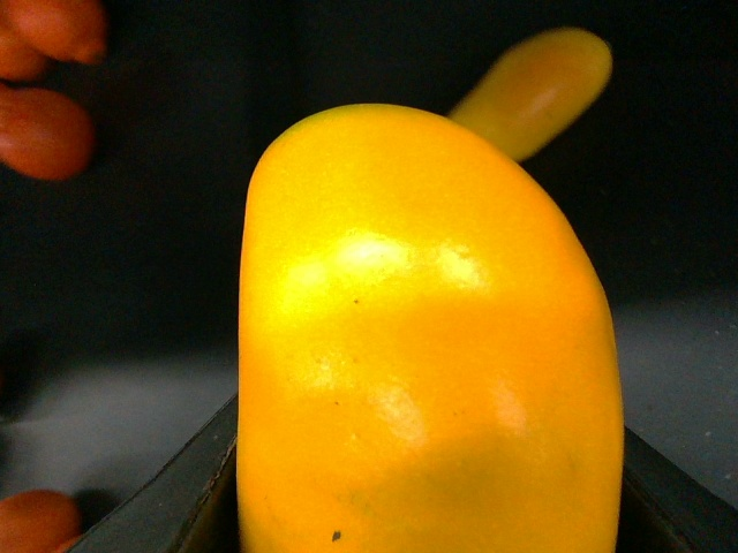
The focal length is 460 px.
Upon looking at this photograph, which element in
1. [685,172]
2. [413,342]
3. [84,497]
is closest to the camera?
[413,342]

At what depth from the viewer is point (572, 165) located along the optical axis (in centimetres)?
31.6

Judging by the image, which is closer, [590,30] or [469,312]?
[469,312]

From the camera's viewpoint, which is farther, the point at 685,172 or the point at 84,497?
the point at 84,497

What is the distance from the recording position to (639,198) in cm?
29.6

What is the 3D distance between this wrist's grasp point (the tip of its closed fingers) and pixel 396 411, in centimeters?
4.3

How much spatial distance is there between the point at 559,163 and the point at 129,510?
0.327 m

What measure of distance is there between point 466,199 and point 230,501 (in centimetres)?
5.8

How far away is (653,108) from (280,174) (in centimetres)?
32.9

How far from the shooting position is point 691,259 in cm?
27.6

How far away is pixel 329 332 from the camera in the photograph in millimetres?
61

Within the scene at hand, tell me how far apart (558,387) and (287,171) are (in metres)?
0.050

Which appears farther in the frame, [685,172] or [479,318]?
[685,172]

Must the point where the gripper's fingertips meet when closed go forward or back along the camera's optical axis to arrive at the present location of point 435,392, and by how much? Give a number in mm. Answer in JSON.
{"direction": "back", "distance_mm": 42}

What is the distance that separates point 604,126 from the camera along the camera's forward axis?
1.035 feet

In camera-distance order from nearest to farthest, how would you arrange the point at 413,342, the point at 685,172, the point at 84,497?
the point at 413,342 → the point at 685,172 → the point at 84,497

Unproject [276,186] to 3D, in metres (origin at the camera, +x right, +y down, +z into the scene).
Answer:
(-0.015, -0.015, 0.072)

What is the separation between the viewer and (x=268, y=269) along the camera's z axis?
67 mm

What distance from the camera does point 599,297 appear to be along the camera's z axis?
70mm

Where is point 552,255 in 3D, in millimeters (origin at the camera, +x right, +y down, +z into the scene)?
(27, -4, 66)

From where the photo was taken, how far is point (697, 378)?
0.265 m

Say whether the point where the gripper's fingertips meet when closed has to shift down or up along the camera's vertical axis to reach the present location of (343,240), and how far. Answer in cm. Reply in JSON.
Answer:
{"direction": "up", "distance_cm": 2.8}

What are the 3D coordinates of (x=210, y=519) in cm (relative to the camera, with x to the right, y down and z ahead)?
(-2.3, 3.4, 6.6)

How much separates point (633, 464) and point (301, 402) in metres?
0.053

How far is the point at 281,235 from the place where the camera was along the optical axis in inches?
2.63

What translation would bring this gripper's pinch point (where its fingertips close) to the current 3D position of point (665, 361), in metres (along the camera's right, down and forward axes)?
(0.169, 0.025, 0.171)

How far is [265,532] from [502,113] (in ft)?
0.980
